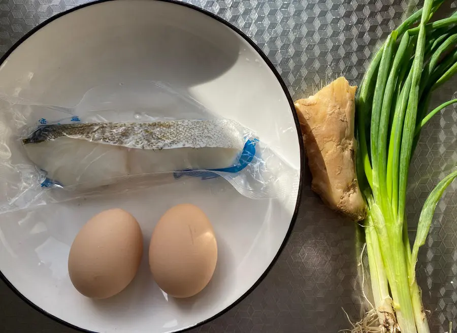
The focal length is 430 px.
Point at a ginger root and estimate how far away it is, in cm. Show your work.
Location: (332, 146)
Opposite edges: (323, 87), (343, 213)
Span in pixels = sqrt((343 - 323)**2 + (213 - 87)**2) = 128 px
Physical span ~ 8.3 cm
Depth = focal length * physical span / span in pixels = 430 * 8.3 / 128 = 27.9 cm
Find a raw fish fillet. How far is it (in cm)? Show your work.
Location: (132, 148)
Opposite edges: (27, 154), (245, 142)
Span in pixels = sqrt((245 - 27)**2 + (154 - 142)**2) = 218 px
Physical span ~ 13.9 cm
Depth = focal length * physical span / span in pixels = 430 * 13.9 / 218 = 27.4 cm
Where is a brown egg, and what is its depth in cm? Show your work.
Location: (183, 251)
Opposite edges: (180, 297), (186, 204)
Span in pixels = sqrt((186 - 180)**2 + (297 - 204)**2) = 93 px
Physical span ~ 5.5 cm
Depth = focal length * physical span / span in pixels = 430 * 5.5 / 93 = 25.4 cm
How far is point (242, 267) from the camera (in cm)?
27.3
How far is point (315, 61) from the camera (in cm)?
30.5
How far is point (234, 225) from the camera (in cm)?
28.1
